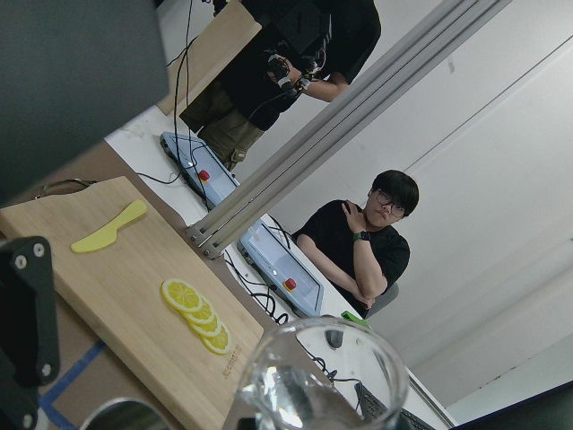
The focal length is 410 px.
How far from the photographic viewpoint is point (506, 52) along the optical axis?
226.3 cm

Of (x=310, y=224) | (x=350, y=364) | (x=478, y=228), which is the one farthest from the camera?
(x=478, y=228)

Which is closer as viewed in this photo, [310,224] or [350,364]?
[350,364]

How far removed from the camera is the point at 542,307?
2.216 metres

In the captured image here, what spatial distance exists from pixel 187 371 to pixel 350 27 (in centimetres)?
143.3

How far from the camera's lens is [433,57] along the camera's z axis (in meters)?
0.578

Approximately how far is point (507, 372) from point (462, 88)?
60.50 inches

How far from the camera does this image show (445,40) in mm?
568

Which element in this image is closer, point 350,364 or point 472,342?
point 350,364

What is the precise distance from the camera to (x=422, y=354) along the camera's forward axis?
254.1 cm

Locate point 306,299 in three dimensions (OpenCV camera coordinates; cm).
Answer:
(5.3, 22.6, 111.2)

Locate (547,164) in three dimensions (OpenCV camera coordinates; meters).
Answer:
(1.503, -0.290, 2.381)

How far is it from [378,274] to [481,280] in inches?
52.86

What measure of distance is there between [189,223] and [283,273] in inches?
11.82

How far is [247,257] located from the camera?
1062mm

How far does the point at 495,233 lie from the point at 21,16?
280.0 cm

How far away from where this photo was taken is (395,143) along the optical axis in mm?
2468

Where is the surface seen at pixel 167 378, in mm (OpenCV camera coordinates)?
(-128, 175, 444)

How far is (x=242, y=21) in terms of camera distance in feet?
3.905

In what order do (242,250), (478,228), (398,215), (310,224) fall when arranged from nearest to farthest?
1. (242,250)
2. (398,215)
3. (310,224)
4. (478,228)

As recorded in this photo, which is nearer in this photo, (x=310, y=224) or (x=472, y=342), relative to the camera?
(x=310, y=224)

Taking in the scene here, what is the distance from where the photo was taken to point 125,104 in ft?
0.264

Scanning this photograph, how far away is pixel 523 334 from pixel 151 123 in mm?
2120
